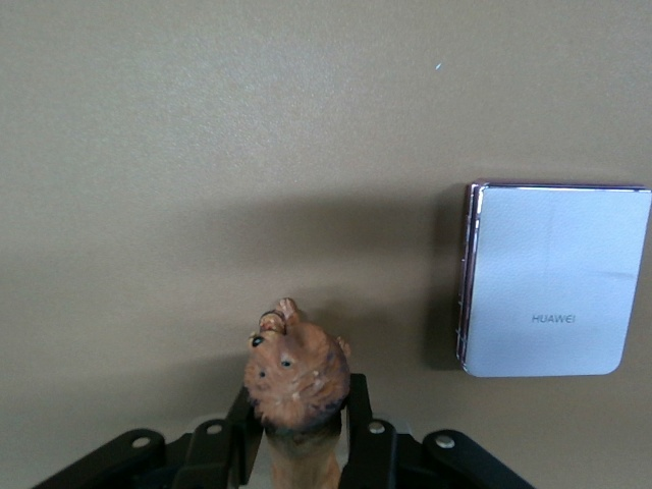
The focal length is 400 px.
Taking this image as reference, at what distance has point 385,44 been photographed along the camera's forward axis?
160 mm

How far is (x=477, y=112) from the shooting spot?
6.54 inches

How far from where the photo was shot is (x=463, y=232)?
0.580 ft

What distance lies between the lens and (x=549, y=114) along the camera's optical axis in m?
0.167

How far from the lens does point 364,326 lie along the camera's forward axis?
0.186 meters

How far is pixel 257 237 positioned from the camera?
0.176 metres

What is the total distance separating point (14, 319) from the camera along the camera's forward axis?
181 mm

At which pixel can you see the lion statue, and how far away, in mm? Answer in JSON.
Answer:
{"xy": [296, 379], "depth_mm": 125}

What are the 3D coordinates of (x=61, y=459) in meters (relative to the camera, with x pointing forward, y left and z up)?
(0.198, 0.135, -0.107)

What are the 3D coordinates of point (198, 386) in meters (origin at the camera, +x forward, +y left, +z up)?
(0.191, 0.064, -0.067)

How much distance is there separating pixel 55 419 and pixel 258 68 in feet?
0.632

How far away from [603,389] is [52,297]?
270mm

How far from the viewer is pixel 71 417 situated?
0.193 m

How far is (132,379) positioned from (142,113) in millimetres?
123

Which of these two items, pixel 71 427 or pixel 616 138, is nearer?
pixel 616 138

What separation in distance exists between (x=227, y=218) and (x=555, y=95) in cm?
15.0

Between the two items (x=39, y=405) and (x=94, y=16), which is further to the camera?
(x=39, y=405)
